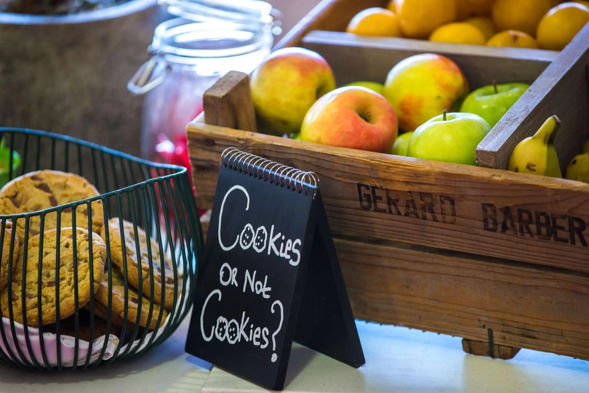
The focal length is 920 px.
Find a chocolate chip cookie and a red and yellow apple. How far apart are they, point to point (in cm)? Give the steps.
Chocolate chip cookie: pixel (143, 258), depth ≈ 71.3 cm
Red and yellow apple: pixel (351, 120), depth ≈ 69.4 cm
Difference across the image ≈ 19.3 cm
Depth difference = 71.3 - 69.4 = 1.9 cm
Total distance = √(difference across the image² + depth difference²) = √(19.3² + 1.9²) = 19.4 cm
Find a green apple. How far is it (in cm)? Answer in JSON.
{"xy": [449, 138], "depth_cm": 66.8}
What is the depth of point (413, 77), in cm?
76.7
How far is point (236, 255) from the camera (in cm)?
68.7
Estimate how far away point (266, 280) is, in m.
0.666
